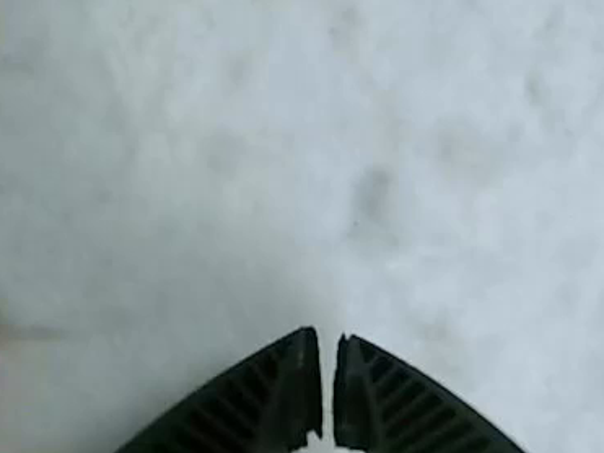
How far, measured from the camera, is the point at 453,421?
4.05 inches

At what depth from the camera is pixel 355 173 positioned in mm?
131

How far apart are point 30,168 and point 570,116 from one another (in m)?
0.10

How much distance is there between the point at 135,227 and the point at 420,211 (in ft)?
0.16

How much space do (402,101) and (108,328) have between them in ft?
0.21

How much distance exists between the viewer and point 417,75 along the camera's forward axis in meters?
0.13

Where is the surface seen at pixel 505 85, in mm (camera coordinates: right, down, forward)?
(37, -26, 133)

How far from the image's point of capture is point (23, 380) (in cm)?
12.8

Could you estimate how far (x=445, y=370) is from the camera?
12.7cm

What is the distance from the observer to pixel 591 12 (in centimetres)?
13.5

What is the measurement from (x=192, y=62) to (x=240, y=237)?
0.03 m

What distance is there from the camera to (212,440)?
0.10m

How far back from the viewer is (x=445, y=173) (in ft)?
0.43

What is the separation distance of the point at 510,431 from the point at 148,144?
8.1 centimetres

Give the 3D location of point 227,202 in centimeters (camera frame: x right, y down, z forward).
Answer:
(-1.3, -0.4, 13.0)

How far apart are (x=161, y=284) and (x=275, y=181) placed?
0.087ft

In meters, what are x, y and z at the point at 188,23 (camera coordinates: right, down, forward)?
(-0.020, -0.036, 0.134)

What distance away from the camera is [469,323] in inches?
5.05
